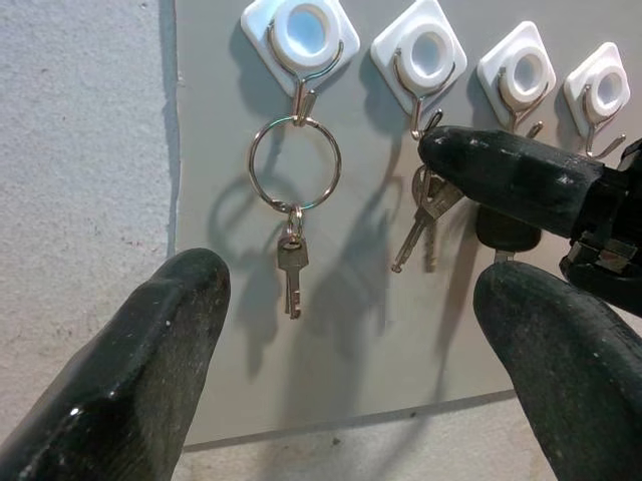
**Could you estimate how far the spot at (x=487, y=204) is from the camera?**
16.2 centimetres

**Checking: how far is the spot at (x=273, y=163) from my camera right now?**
18.1 centimetres

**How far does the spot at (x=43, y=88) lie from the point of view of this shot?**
14.8 centimetres

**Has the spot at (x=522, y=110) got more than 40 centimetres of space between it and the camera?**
no

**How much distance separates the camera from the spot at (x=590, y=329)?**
6.7 centimetres

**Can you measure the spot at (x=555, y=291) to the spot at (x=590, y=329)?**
1.2 centimetres

